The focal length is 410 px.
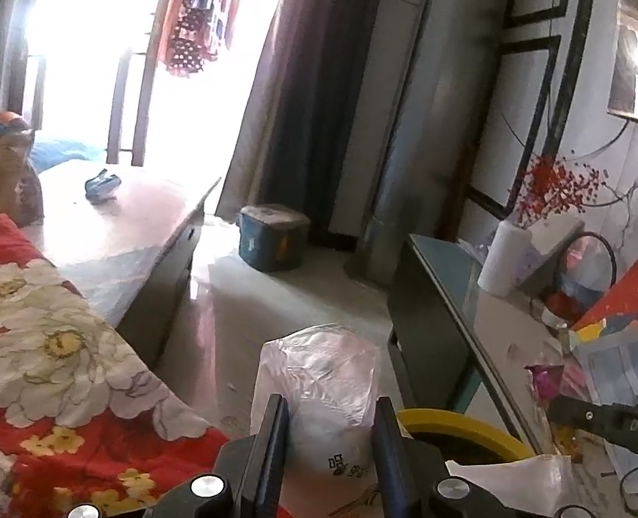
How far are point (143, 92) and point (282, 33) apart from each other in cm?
94.7

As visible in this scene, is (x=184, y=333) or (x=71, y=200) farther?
(x=184, y=333)

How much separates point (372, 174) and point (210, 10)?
5.262ft

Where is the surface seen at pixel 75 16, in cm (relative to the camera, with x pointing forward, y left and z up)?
(193.6, 152.5, 158.7)

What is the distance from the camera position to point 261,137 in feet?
6.497

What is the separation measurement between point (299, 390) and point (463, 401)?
80.8 cm

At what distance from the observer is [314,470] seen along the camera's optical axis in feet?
0.337

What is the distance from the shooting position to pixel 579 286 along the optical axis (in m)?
0.965

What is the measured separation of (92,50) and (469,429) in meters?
2.737

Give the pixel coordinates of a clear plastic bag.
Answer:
(317, 377)

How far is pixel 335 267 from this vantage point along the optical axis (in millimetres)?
2086

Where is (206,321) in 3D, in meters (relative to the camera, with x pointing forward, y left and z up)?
(1.441, 0.408, -0.219)

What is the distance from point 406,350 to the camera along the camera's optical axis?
1.208 meters

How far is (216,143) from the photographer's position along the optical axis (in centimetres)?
263.2

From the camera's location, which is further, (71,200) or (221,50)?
(221,50)

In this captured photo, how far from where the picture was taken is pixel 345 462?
4.00 inches

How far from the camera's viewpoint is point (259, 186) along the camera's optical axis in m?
2.057

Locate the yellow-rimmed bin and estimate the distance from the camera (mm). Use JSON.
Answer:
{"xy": [461, 427], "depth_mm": 425}

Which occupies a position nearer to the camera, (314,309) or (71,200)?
(71,200)
